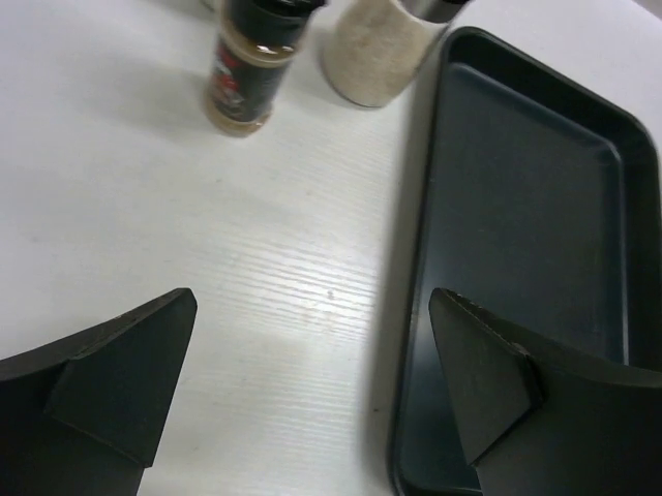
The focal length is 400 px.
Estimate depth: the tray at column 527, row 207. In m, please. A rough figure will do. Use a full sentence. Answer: The range from the camera to the tray at column 527, row 207 is 0.32 m.
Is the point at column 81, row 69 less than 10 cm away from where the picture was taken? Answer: no
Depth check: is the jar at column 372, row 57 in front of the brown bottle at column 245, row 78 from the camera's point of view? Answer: no
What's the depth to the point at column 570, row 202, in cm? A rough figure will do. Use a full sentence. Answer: In this image, the depth of the point at column 570, row 202 is roughly 34 cm.
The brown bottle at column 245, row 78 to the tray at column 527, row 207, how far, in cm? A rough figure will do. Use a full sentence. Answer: The estimated distance from the tray at column 527, row 207 to the brown bottle at column 245, row 78 is 24 cm.
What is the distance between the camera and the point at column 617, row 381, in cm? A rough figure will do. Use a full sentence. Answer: Relative to the camera, the point at column 617, row 381 sits at a depth of 6 cm.
